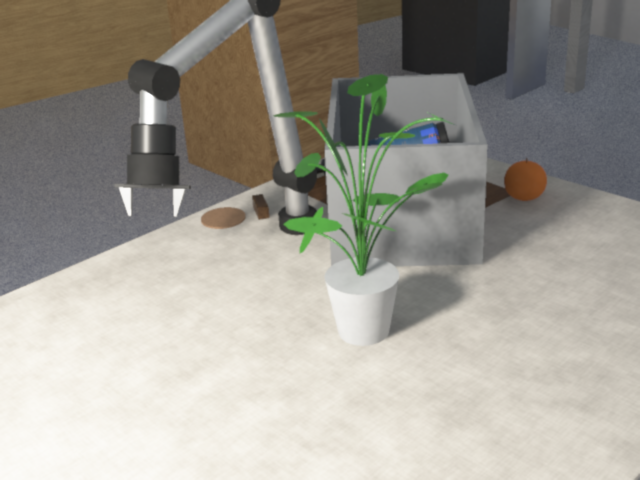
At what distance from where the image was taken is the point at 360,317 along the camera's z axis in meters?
1.24

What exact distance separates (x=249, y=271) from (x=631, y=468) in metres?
0.72

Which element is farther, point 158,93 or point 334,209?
point 334,209

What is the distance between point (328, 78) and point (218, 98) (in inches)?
18.32

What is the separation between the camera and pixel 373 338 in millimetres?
1271

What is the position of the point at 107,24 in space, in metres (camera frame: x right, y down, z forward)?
(-1.229, -1.247, 4.950)

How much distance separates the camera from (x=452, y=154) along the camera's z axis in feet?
4.51

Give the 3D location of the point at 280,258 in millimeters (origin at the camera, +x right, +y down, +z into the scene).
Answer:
(-71, 33, 1528)

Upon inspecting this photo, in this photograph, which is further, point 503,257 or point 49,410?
point 503,257

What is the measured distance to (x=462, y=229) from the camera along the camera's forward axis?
1439 mm

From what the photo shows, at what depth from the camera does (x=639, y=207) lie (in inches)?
64.16

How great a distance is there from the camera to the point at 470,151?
1372mm

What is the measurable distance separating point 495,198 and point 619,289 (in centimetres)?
38.1

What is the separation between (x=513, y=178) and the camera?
1643 millimetres

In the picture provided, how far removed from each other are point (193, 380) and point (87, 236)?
87.59 inches

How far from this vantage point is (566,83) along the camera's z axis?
176.84 inches

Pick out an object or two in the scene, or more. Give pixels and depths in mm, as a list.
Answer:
- block (260, 206): 1659 mm

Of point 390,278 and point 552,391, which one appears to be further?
point 390,278
